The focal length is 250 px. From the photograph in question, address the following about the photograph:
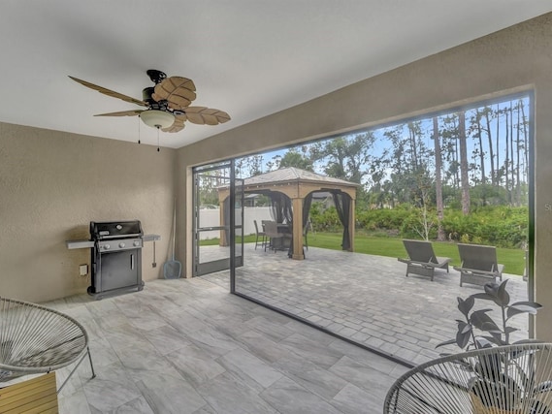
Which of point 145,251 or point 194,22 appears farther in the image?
point 145,251

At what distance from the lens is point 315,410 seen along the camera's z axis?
5.86 feet

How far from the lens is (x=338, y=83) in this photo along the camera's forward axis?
244 centimetres

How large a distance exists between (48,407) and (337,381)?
189cm

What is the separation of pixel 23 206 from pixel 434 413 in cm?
505

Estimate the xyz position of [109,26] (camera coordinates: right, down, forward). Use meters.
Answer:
(-1.07, -1.16, 1.60)

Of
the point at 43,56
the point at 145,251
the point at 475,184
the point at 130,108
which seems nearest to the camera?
the point at 43,56

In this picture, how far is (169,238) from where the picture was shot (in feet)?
16.6

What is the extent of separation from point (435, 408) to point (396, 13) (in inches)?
82.6

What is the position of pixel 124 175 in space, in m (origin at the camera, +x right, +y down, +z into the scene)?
(-2.72, -0.56, 4.48)

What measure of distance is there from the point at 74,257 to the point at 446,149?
17.6 ft

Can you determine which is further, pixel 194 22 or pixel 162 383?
pixel 162 383

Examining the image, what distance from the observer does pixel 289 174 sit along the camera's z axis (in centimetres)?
547

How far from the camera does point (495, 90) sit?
5.65 ft

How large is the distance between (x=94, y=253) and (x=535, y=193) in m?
4.98

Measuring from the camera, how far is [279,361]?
2.34 metres

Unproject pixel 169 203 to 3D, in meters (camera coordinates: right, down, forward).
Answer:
(-2.18, -0.08, 5.09)

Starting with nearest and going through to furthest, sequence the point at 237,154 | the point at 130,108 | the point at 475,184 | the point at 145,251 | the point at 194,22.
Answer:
the point at 194,22 → the point at 475,184 → the point at 130,108 → the point at 237,154 → the point at 145,251

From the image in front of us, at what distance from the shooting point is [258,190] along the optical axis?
5.81 m

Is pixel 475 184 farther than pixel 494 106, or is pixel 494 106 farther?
pixel 475 184

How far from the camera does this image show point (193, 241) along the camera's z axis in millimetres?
4996

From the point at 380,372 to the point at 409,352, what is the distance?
0.54 metres

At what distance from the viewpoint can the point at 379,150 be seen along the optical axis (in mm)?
3376
